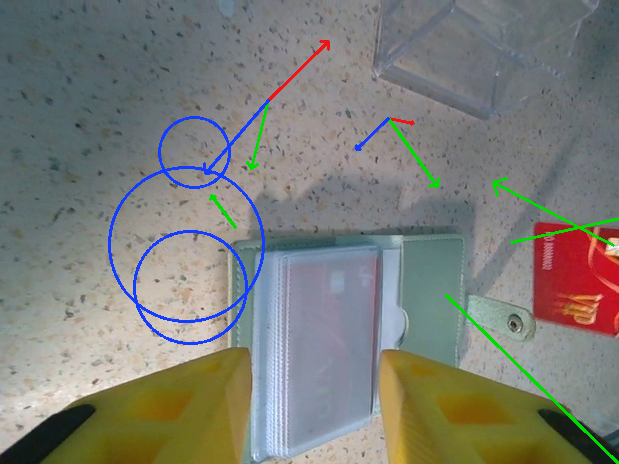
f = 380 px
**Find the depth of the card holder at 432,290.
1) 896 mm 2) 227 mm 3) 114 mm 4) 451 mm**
2

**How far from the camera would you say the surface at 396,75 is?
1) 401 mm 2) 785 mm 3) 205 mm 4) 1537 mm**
3

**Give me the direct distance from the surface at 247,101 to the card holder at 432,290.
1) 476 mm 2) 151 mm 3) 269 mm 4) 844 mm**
2

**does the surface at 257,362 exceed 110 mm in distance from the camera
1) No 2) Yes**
2

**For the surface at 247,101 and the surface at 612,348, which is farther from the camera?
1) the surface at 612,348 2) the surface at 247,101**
1

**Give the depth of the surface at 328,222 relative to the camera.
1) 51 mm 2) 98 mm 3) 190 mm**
3

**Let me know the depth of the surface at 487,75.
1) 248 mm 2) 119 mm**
1

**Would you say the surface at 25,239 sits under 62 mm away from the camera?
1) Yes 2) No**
2

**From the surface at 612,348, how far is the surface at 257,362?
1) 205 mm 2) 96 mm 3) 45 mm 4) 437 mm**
4

